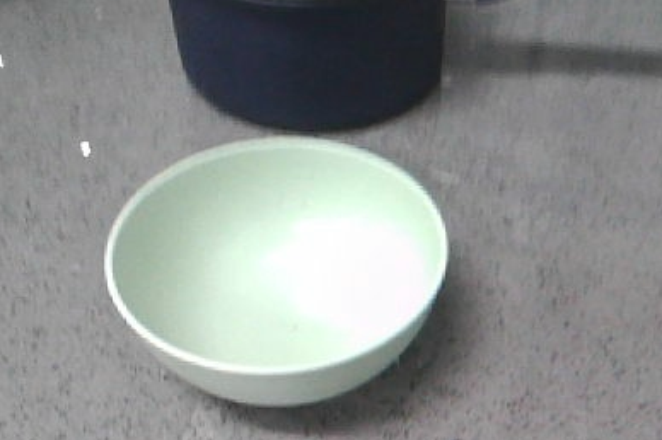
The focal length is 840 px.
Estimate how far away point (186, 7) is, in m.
0.435
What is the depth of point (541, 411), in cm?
35.3
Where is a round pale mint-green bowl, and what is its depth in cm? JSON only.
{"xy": [278, 266], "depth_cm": 39.7}
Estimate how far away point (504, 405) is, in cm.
35.5
